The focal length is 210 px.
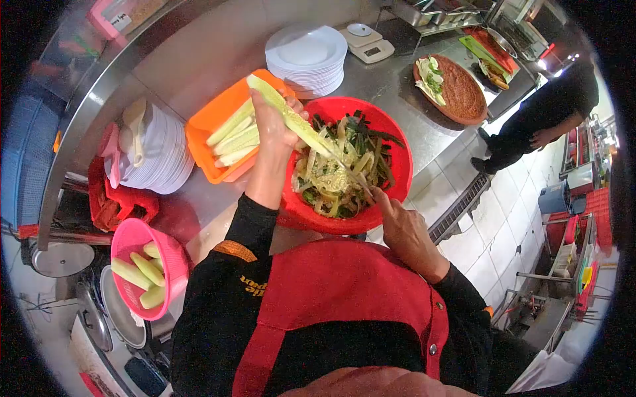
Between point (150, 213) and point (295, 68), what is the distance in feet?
2.04

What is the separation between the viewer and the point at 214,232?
50.9cm

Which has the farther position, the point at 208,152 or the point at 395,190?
the point at 208,152

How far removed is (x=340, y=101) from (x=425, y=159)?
30.9 centimetres

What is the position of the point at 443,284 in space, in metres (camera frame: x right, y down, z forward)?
(0.220, 0.145, 0.274)

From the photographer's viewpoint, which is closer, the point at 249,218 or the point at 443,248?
the point at 249,218

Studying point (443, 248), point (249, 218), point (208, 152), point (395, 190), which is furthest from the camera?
point (443, 248)

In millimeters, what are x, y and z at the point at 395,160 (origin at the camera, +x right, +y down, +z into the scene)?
(191, -91, 445)

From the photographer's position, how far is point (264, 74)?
475 mm

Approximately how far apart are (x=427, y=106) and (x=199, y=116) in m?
0.72

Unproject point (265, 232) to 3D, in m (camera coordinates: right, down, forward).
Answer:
(-0.082, 0.056, 0.337)

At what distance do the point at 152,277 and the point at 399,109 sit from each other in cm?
89.9

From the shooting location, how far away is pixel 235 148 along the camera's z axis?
0.53m

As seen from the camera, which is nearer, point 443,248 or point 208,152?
point 208,152

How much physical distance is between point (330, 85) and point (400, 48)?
0.40 meters

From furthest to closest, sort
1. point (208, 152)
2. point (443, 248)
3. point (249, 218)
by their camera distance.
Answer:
1. point (443, 248)
2. point (208, 152)
3. point (249, 218)

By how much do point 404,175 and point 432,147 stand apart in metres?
0.24

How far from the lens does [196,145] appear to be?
478 millimetres

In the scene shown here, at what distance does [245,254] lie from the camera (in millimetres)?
313

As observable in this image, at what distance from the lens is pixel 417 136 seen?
1.810 ft

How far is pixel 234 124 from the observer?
0.54 meters

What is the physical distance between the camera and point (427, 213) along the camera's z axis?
4.449 feet

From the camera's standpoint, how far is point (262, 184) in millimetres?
311
